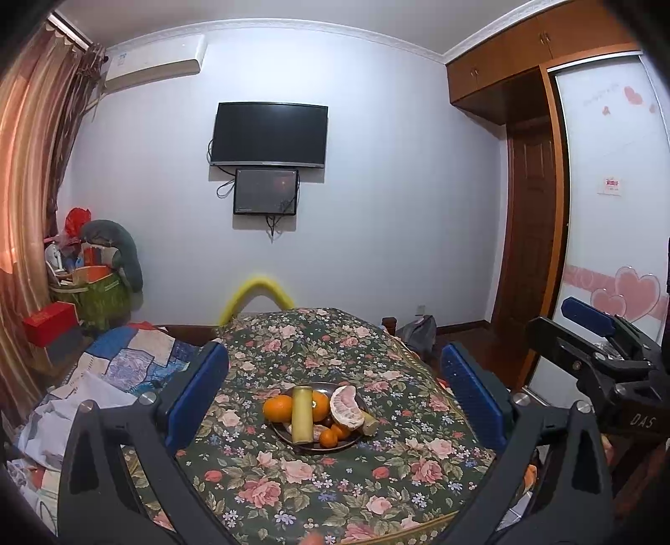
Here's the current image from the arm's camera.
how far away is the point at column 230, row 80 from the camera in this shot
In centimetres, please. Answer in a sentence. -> The depth of the point at column 230, row 80 is 129.9 cm.
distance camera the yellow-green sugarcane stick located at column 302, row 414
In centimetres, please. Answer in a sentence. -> In this image, the depth of the yellow-green sugarcane stick located at column 302, row 414 is roughly 38.5 cm.
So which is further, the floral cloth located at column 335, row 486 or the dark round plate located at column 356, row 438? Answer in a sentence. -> Measured from the camera, the farther of the floral cloth located at column 335, row 486 and the dark round plate located at column 356, row 438 is the dark round plate.
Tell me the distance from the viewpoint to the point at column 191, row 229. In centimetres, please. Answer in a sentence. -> Measured from the camera, the point at column 191, row 229 is 147.0 cm away.
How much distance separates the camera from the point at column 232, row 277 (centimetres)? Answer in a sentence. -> The point at column 232, row 277 is at a depth of 160.5 cm.
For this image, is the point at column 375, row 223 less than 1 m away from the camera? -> No
